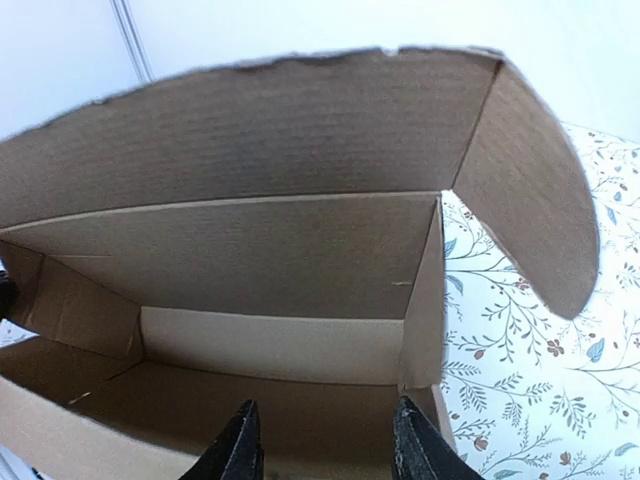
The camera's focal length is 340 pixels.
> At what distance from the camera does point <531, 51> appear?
It's roughly 43.2 cm from the lens.
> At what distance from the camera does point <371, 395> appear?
It's roughly 25.0 cm from the lens.
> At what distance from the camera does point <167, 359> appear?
It's roughly 29.2 cm from the lens.
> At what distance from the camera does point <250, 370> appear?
It's roughly 28.0 cm from the lens.
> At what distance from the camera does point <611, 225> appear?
It's roughly 33.3 cm from the lens.
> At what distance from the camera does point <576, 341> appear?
It's roughly 25.4 cm from the lens.
